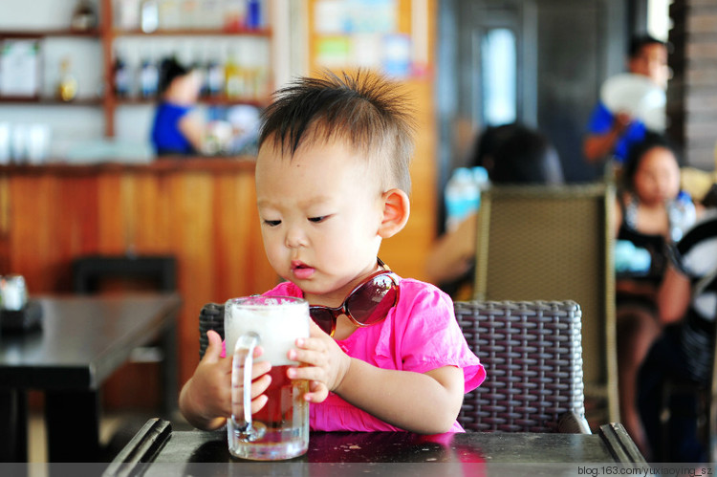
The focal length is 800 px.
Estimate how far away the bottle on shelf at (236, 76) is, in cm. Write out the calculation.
Edge pixels: (231, 50), (232, 98)
Actual span: about 35.3 cm
Apparent span = sqrt((232 - 231)^2 + (98 - 50)^2) = 48 px
Distance = focal length * actual span / apparent span = 800 * 35.3 / 48 = 588.3 cm
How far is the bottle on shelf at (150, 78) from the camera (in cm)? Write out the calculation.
Edge pixels: (149, 60), (147, 98)
Actual span: about 27.8 cm
Apparent span = sqrt((149 - 147)^2 + (98 - 60)^2) = 38 px
Distance = focal length * actual span / apparent span = 800 * 27.8 / 38 = 585.3 cm
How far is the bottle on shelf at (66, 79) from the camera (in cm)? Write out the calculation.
Edge pixels: (68, 58), (64, 101)
Actual span: about 32.1 cm
Apparent span = sqrt((68 - 64)^2 + (101 - 58)^2) = 43 px
Distance = focal length * actual span / apparent span = 800 * 32.1 / 43 = 597.2 cm
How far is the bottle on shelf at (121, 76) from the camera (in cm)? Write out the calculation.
Edge pixels: (121, 57), (122, 96)
Actual span: about 28.7 cm
Apparent span = sqrt((122 - 121)^2 + (96 - 57)^2) = 39 px
Distance = focal length * actual span / apparent span = 800 * 28.7 / 39 = 588.7 cm
